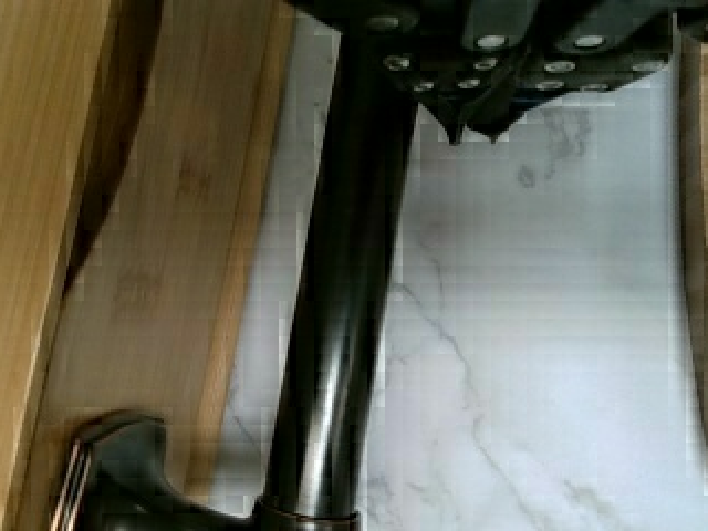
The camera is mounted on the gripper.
Operator: Range to the point at <324, 36>? Answer in a sentence.
Robot: The z-distance from the camera to the point at <324, 36> is 24.0cm.
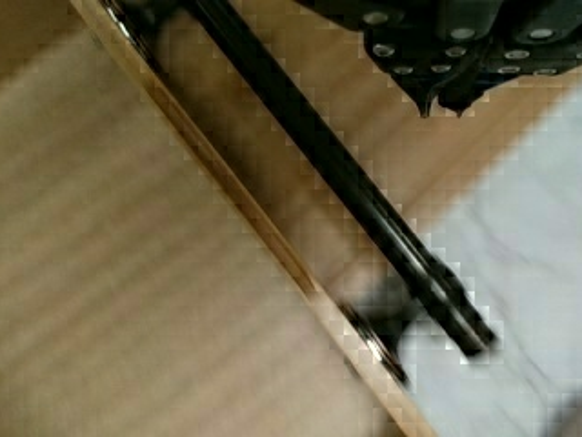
Operator: Range to the point at <137, 111>? Answer in a sentence.
Robot: The z-distance from the camera to the point at <137, 111> is 40.2cm.
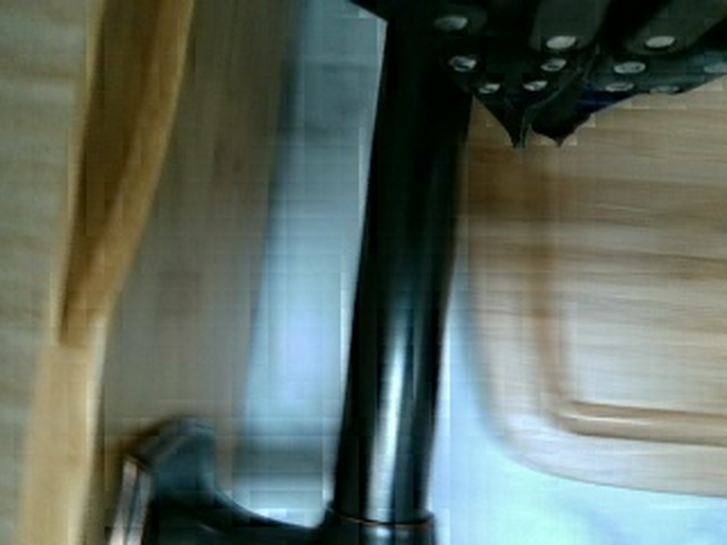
Operator: Range to the point at <339, 216>? Answer in a sentence.
Robot: The z-distance from the camera to the point at <339, 216> is 22.7cm.
